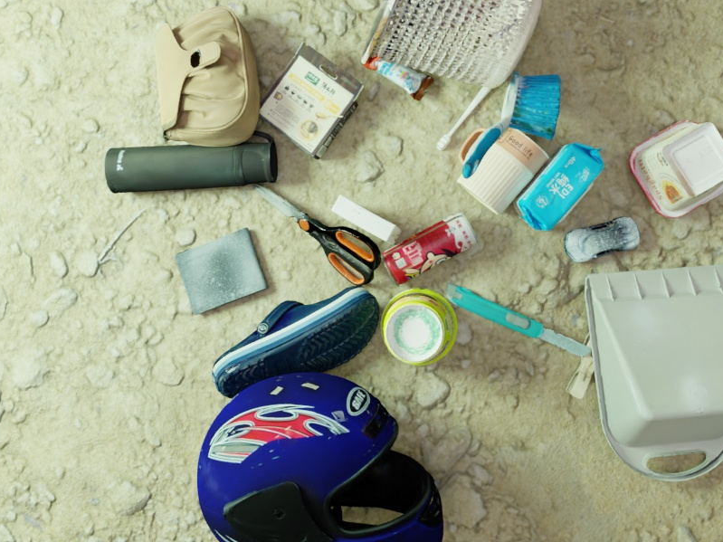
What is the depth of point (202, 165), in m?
1.189
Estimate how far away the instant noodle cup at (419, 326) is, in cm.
114.2
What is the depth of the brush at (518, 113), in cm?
107.4
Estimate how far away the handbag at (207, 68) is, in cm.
119.0
